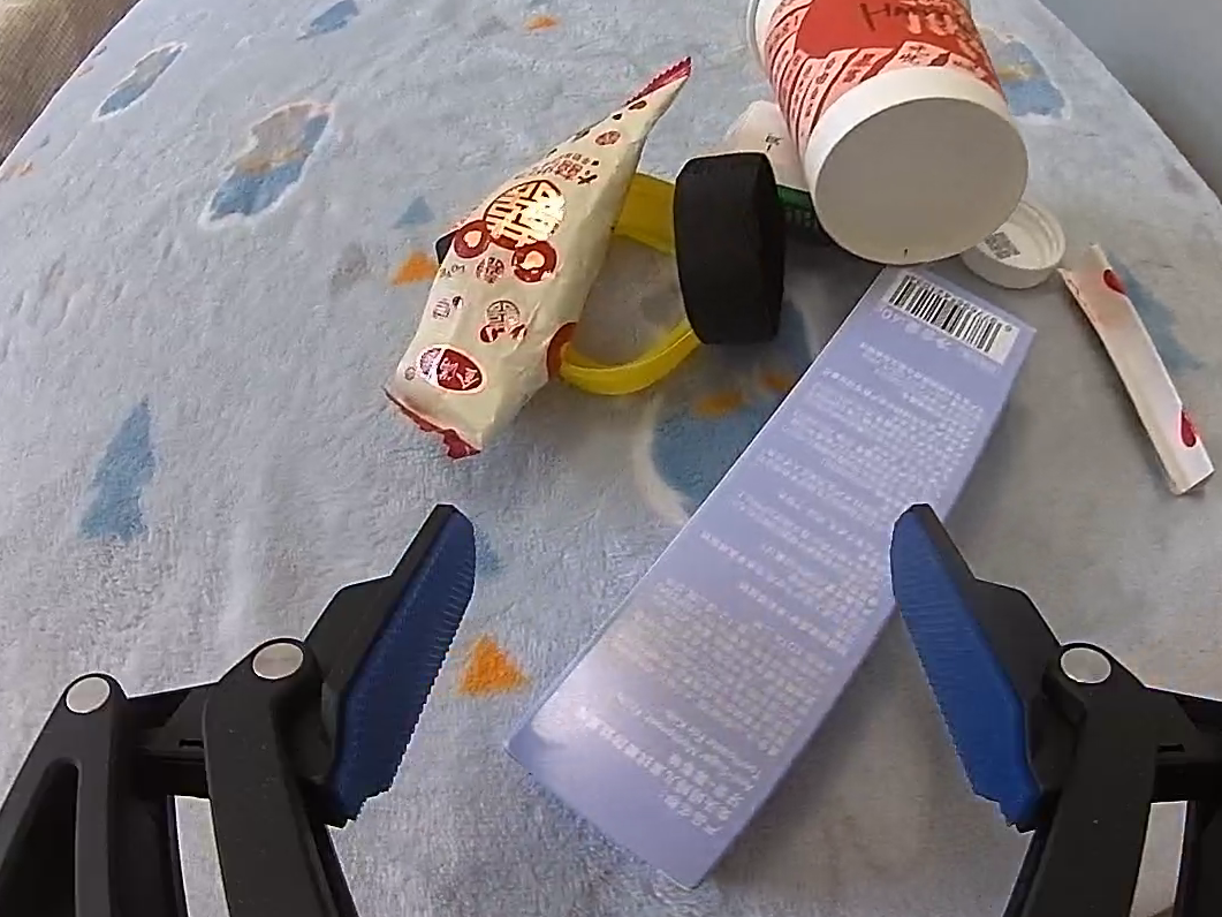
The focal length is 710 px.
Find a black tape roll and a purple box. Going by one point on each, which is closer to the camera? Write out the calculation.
Black tape roll: at (731, 249), depth ≈ 15.7 cm
Purple box: at (795, 548), depth ≈ 13.2 cm
Comparison: 13.2 < 15.7
Closer to the camera: purple box
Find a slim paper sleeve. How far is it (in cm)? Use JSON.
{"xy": [1140, 364], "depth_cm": 18.0}
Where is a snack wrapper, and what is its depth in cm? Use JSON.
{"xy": [530, 260], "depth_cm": 17.1}
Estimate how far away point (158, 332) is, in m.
0.207
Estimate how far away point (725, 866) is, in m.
0.119
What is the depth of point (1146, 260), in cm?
22.4
